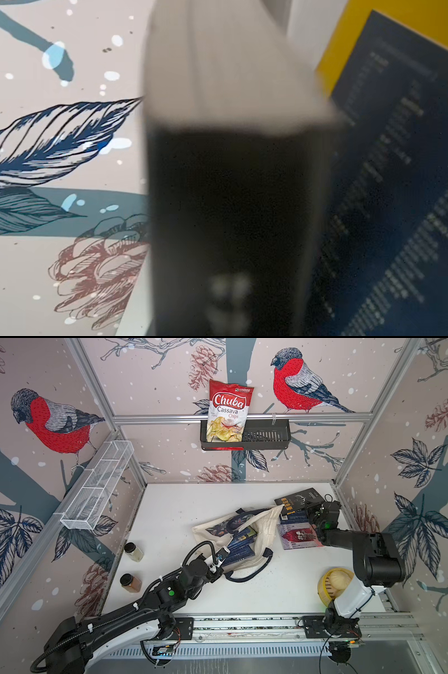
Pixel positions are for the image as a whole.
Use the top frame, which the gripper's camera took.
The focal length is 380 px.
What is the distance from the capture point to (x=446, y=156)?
0.144m

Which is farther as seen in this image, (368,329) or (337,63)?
(337,63)

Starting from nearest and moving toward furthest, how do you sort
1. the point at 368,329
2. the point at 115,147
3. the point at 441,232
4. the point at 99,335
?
the point at 441,232
the point at 368,329
the point at 115,147
the point at 99,335

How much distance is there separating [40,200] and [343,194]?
1.309 feet

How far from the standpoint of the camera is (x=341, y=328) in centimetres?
18.9

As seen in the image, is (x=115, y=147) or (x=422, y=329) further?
(x=115, y=147)

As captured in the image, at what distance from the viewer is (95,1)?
327 millimetres

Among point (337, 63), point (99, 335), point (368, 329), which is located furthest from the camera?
point (99, 335)

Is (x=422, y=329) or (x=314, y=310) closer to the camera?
(x=422, y=329)

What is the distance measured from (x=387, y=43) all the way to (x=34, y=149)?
1.250 feet

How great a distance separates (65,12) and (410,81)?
298mm

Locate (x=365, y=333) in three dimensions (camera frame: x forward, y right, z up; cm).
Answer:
(17.7, 6.0, -6.4)

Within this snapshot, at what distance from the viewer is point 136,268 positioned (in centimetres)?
60.5

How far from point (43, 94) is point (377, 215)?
1.107 ft

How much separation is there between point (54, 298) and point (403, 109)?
1.931 feet

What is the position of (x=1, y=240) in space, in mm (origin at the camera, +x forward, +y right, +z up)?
(490, -289, -85)

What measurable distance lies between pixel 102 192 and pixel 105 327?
0.995ft

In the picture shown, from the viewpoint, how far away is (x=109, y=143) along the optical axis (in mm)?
439

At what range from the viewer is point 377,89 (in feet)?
0.554

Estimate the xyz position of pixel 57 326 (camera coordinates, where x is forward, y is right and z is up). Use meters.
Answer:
(0.647, -0.275, -0.237)

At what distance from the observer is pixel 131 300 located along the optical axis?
560mm

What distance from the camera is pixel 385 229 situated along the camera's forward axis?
0.167 metres

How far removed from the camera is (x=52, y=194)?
0.464 metres
